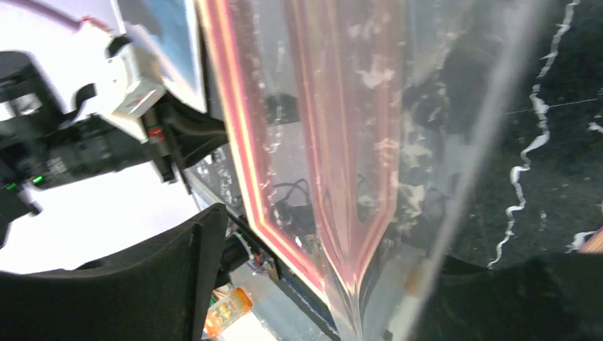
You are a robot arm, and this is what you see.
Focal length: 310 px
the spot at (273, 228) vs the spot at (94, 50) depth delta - 23.3 centimeters
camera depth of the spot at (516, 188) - 15.5 centimeters
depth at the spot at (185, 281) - 9.6 centimeters
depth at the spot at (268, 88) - 28.9 centimeters
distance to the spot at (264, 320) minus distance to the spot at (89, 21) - 70.7 centimeters
